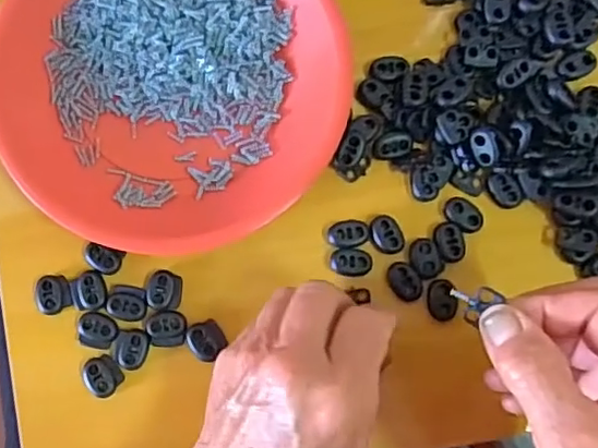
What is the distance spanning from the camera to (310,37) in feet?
1.189

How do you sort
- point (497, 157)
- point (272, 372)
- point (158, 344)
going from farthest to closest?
1. point (497, 157)
2. point (158, 344)
3. point (272, 372)

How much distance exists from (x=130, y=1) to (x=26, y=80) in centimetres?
7.4

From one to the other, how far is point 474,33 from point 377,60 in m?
0.054

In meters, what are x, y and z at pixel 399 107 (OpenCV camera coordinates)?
(0.052, -0.064, 0.367)

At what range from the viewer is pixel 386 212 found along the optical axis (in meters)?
0.367

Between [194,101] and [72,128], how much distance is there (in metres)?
0.072

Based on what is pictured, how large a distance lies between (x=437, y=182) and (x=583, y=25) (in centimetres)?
12.0

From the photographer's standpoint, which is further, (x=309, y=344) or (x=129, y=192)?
(x=129, y=192)

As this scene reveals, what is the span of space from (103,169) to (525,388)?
23.2 cm

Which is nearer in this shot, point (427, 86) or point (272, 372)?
point (272, 372)

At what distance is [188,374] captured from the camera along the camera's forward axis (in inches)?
13.13

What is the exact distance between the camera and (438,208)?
369 mm

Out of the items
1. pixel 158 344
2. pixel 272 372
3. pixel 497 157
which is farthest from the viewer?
pixel 497 157

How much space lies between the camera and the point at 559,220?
0.374 meters

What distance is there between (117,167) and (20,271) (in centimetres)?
8.1

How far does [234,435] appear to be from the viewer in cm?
27.2

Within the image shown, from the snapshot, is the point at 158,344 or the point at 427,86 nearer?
the point at 158,344

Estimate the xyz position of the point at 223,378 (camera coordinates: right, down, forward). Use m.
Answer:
(-0.036, 0.073, 0.291)

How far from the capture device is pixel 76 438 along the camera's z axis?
31.3cm

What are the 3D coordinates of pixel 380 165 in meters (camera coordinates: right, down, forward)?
(0.042, -0.033, 0.372)

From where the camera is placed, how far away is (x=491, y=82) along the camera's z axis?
0.383 m

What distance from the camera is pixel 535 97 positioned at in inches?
14.91
